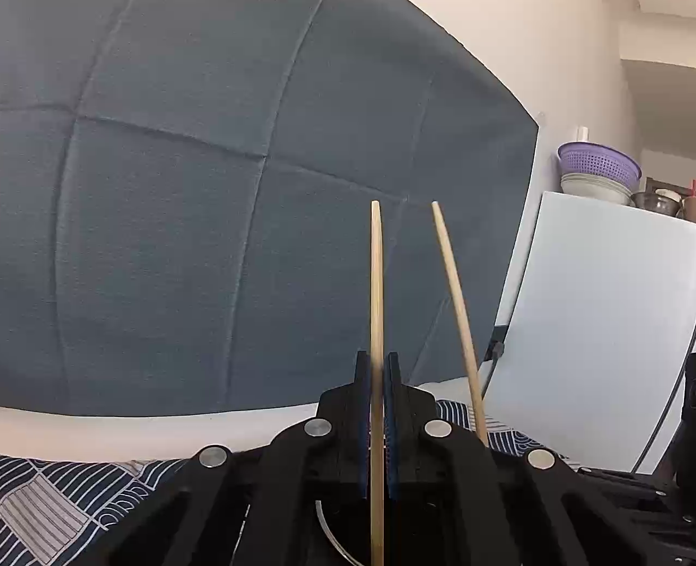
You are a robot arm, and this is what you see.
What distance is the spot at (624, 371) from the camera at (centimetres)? Measured from the camera, the spot at (624, 371) is 51.8 centimetres away.
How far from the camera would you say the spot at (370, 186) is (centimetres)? The depth of the spot at (370, 186) is 41.2 centimetres.
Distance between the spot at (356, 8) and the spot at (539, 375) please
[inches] The 3D distance between the spot at (356, 8) and the spot at (539, 375) comes to 31.9 inches.
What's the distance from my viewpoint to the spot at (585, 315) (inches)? The distance between the lens and the spot at (585, 315) is 24.0 inches.
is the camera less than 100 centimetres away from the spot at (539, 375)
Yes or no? Yes.
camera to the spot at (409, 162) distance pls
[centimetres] The spot at (409, 162) appears at a camera distance of 43.9 centimetres.
